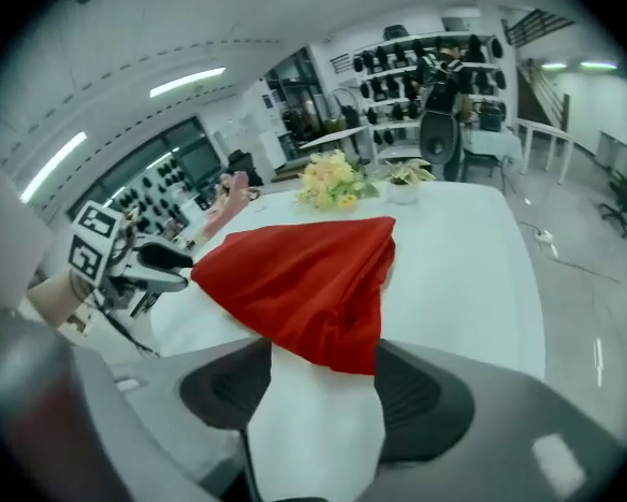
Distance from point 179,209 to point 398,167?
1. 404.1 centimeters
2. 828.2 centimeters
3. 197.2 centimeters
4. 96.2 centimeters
1

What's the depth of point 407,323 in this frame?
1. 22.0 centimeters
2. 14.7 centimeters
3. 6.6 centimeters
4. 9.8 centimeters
2

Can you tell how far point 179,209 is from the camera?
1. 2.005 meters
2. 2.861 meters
2

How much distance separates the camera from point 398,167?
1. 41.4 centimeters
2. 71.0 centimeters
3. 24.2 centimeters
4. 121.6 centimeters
3

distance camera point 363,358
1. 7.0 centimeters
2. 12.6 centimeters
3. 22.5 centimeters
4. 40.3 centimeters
2

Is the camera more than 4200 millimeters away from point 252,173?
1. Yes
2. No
2

